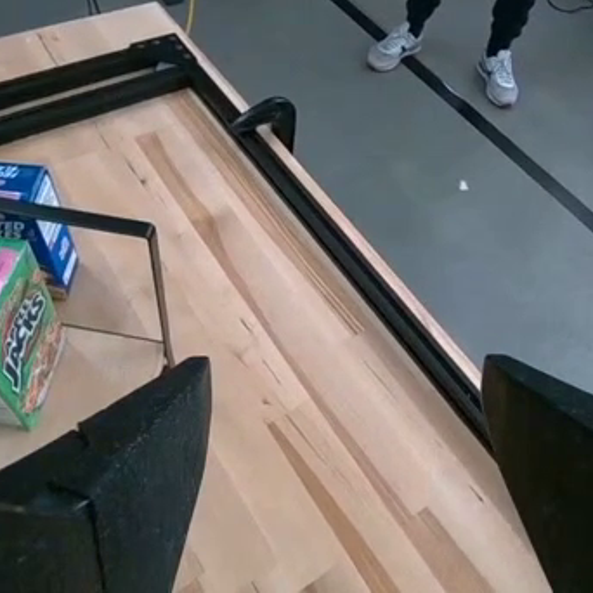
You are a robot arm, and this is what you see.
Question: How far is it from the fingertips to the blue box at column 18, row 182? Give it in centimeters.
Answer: The blue box is 37.3 centimeters away.

